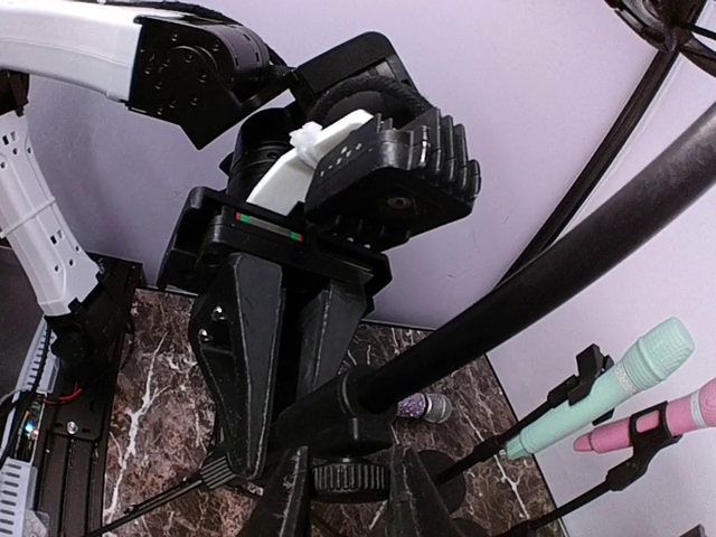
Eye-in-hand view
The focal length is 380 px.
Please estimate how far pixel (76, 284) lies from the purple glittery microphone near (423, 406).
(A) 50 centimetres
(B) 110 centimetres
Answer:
(A)
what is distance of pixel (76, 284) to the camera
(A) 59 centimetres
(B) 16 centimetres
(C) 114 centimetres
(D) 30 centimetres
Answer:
(D)
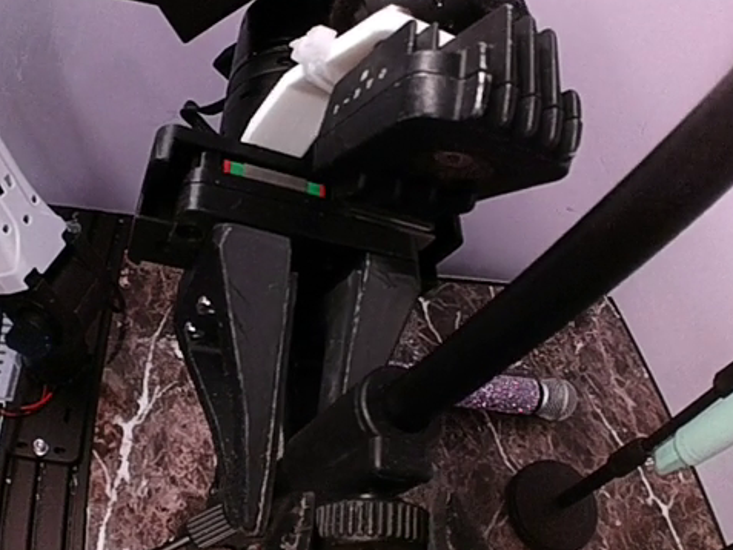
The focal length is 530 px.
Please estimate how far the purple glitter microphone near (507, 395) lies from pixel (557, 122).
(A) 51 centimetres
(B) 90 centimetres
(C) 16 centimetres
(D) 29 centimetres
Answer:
(A)
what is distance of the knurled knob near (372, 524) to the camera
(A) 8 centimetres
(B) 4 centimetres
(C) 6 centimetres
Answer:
(A)
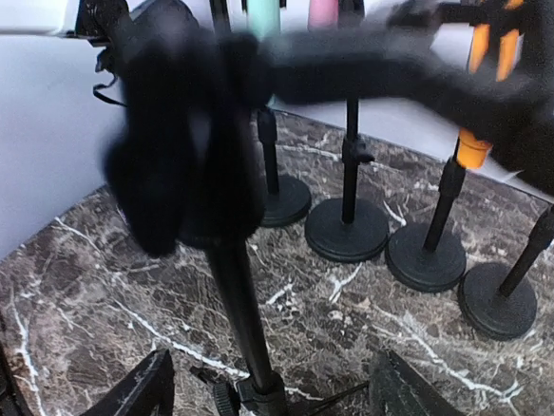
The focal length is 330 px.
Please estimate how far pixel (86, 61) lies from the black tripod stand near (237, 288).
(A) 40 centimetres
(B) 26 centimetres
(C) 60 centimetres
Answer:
(C)
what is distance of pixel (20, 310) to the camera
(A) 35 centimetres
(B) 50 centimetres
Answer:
(A)
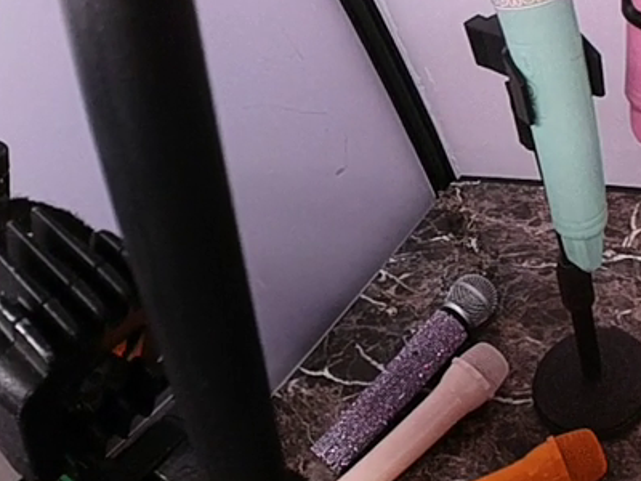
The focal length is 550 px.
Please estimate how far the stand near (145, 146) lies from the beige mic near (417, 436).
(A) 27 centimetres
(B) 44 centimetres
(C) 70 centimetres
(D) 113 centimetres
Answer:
(B)
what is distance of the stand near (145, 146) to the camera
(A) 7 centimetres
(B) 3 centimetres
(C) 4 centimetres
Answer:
(C)
